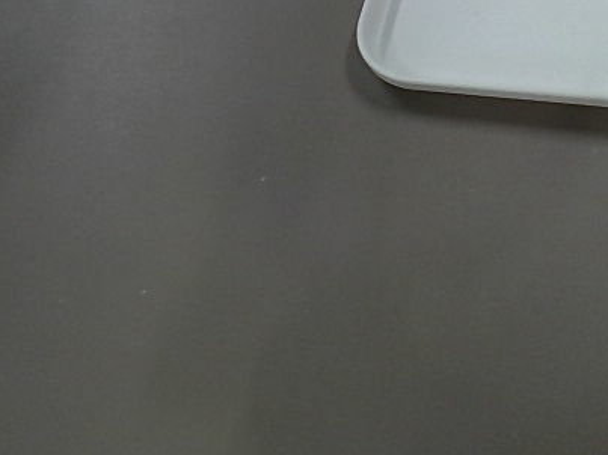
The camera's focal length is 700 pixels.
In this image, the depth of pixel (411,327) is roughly 11.7 inches.
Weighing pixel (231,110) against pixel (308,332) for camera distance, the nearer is pixel (308,332).
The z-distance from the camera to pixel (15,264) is 14.3 inches.
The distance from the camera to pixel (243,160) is 13.9 inches.
